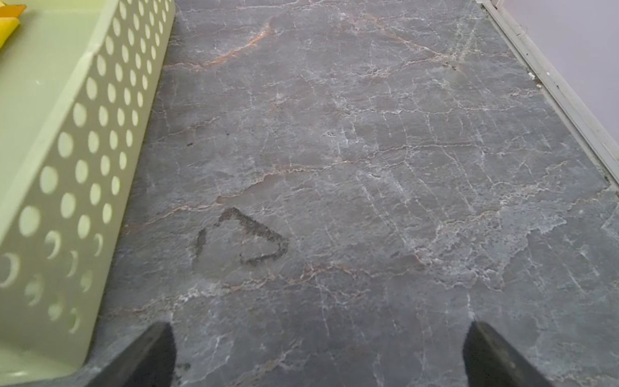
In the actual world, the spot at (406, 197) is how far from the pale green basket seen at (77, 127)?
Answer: The distance is about 168 millimetres.
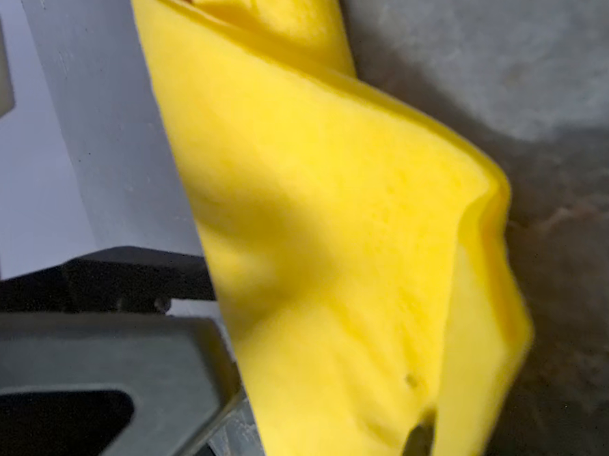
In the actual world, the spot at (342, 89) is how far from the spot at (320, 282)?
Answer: The distance is about 40 millimetres.
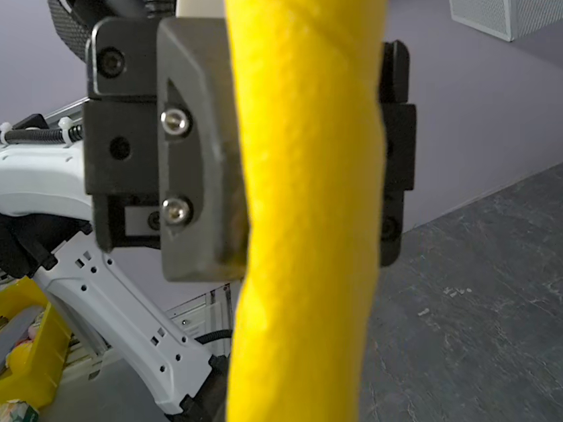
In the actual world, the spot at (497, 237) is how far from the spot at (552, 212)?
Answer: The distance is about 91 millimetres.
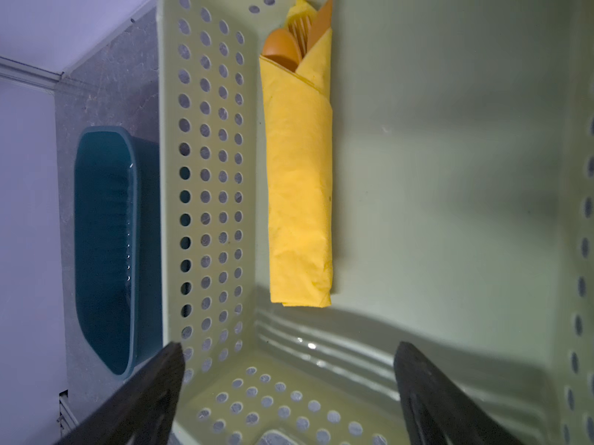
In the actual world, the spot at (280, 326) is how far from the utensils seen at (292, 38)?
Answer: The distance is about 203 millimetres.
